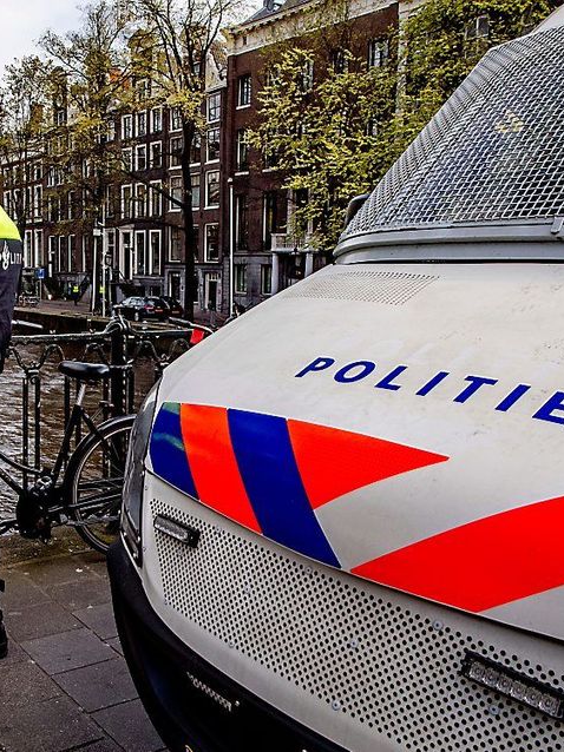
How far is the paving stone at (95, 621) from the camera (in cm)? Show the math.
Edges: (73, 615), (111, 607)
Real size ≈ 18.0 cm
Size in the image = √((111 - 73)² + (615 - 607)²) = 39 px
Focal length ≈ 830 px
Distance from the camera = focal length × real size / size in the image = 830 × 18.0 / 39 = 383.1 cm
